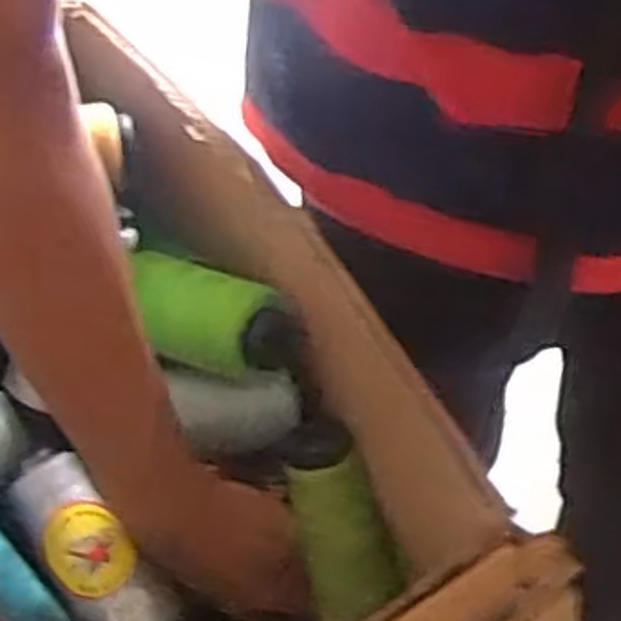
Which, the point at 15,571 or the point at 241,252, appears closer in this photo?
the point at 15,571

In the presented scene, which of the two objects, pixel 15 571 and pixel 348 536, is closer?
pixel 15 571

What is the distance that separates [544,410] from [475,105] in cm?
42.0

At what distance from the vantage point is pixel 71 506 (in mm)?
500

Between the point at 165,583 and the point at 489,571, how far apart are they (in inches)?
6.83

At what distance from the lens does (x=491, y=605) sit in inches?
16.29

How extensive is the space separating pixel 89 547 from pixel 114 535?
1.4cm

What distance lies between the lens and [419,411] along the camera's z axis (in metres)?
0.451

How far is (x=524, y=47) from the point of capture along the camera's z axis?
404 millimetres

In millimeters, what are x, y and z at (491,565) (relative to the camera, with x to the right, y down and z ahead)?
(71, 101, 408)

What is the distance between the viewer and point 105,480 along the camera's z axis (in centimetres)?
46.3

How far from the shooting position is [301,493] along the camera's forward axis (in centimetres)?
53.3

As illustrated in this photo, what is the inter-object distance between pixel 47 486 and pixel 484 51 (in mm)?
287

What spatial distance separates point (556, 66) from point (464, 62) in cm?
3.5

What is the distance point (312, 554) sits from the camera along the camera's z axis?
0.537 m

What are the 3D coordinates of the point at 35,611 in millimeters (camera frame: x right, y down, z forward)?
(-131, 144, 471)

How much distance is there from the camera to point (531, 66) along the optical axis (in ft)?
1.328

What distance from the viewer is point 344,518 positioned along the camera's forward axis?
530 millimetres

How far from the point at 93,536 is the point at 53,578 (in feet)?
0.092

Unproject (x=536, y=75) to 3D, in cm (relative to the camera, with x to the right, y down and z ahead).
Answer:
(8.3, -8.7, 40.5)
